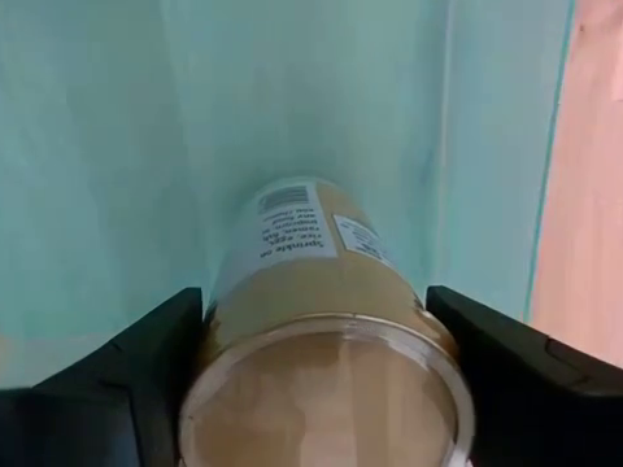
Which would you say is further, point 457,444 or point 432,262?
point 432,262

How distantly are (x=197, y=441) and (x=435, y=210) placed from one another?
157mm

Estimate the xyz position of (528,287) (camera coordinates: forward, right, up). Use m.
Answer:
(0.224, 0.111, -0.028)

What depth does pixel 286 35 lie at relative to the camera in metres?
0.172

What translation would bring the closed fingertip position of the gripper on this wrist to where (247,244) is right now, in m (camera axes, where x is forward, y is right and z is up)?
(0.009, -0.020, 0.016)

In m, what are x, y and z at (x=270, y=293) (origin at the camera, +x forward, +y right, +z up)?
(0.087, -0.009, -0.013)

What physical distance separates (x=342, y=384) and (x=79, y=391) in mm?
46

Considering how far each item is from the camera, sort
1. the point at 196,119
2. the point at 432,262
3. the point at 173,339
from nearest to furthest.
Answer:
the point at 173,339
the point at 196,119
the point at 432,262

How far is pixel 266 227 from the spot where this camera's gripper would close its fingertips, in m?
0.029

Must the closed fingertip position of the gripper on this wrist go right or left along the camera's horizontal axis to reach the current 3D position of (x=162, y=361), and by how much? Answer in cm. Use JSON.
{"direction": "left", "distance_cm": 2.8}

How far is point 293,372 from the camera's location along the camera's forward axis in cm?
7.9

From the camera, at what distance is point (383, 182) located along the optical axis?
0.198 m

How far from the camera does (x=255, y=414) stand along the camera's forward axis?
0.265ft

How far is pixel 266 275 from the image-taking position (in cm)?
9.5

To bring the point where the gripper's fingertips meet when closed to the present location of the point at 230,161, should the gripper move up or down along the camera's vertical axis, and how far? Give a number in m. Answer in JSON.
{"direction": "up", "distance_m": 0.052}

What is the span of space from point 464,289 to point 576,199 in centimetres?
6.7

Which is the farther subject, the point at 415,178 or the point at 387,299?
the point at 415,178

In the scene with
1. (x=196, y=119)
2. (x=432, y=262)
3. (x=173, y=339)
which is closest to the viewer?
(x=173, y=339)

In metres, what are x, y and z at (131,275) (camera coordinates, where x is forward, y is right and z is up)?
(0.203, -0.090, -0.021)

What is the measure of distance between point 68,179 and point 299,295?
152 mm

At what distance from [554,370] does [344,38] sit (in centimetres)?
14.9

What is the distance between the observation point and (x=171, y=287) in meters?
0.207

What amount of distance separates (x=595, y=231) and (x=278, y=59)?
173 millimetres

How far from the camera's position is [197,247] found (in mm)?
201

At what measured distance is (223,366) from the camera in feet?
0.251

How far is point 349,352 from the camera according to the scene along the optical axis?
0.079 meters

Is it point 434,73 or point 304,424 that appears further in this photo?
point 434,73
